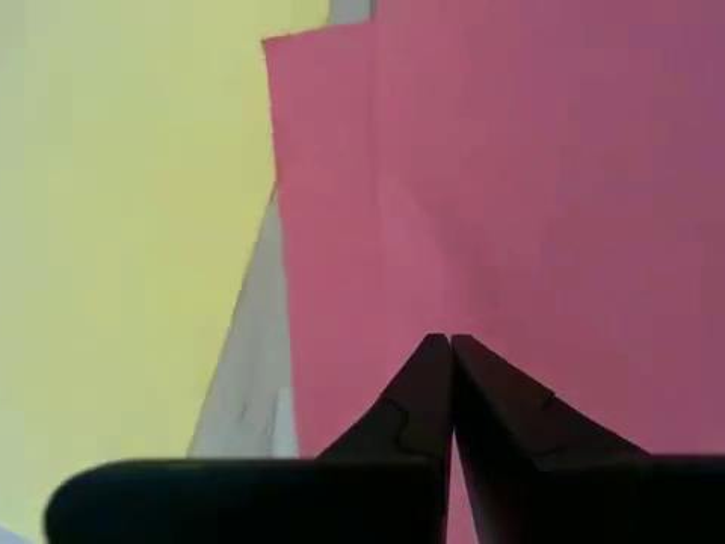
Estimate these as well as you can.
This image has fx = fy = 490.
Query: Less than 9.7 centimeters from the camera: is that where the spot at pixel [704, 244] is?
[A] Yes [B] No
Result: B
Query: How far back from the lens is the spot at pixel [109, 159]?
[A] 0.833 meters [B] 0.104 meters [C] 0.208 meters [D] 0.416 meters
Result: C
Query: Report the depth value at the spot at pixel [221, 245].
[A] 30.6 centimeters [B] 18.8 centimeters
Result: B
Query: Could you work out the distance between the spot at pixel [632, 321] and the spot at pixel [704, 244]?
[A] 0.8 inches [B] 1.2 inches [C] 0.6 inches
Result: B
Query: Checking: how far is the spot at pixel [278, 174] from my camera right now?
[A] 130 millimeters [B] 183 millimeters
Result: B
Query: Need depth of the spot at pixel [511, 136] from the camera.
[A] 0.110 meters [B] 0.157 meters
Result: B
